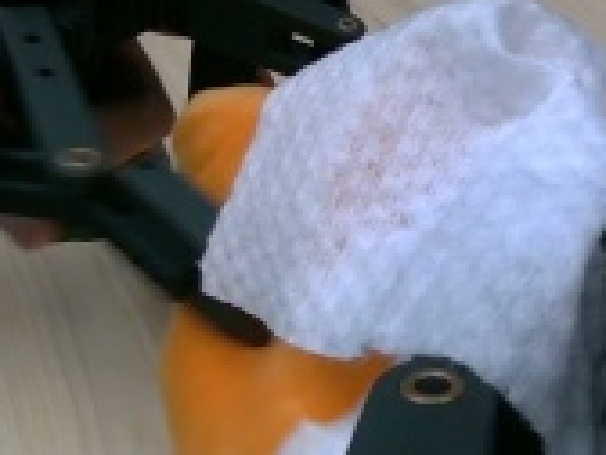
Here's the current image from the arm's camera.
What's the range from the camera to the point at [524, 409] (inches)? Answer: The point at [524, 409] is at a depth of 3.0 in.
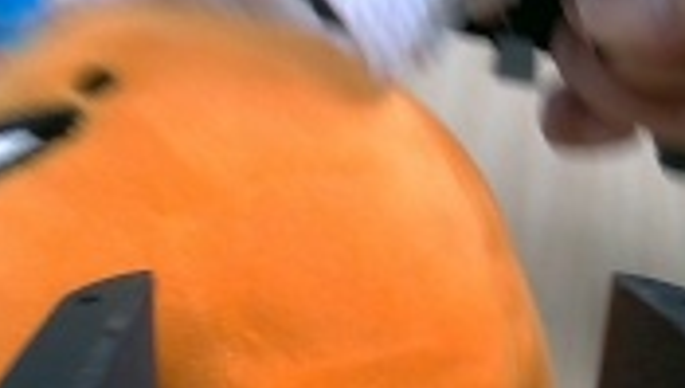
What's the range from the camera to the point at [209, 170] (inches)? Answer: The point at [209, 170] is at a depth of 4.8 in.
